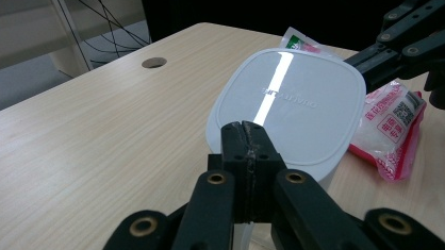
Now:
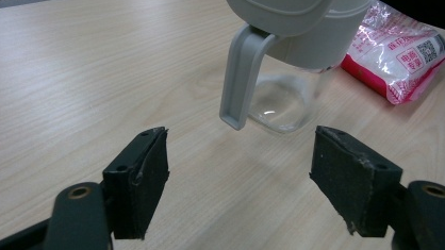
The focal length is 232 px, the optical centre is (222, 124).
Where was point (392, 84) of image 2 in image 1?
[380, 157]
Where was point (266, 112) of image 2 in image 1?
hidden
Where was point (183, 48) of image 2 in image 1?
[156, 148]
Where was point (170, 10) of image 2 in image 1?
[136, 95]
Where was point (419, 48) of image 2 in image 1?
[396, 112]
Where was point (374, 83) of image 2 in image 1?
[361, 156]
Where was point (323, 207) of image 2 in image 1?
out of view
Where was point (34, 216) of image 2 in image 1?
out of view
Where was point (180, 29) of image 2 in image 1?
[149, 120]
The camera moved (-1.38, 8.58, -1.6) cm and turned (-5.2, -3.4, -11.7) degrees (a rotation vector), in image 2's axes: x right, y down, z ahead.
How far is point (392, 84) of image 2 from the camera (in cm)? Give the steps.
Same point in image 1: (380, 157)
Lens distortion: small
Without the rotation = (380, 157) rotated by (5.2, 3.4, 11.7) degrees = (390, 170)
Shift in y = 170 - 84 = 86 px
Pixels from centre = 170 - 124 = 46 px
Depth = (focal length × move down - pixels from centre × move ahead) / shift = (232 × 8.58 - 46 × (-1.6)) / 86 = (1990.56 - (-73.6)) / 86 = 2064.16 / 86 = 24.0 cm
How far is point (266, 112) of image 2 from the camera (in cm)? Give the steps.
Same point in image 1: hidden, so can't triangulate
Depth by eye ≈ 22.2 cm
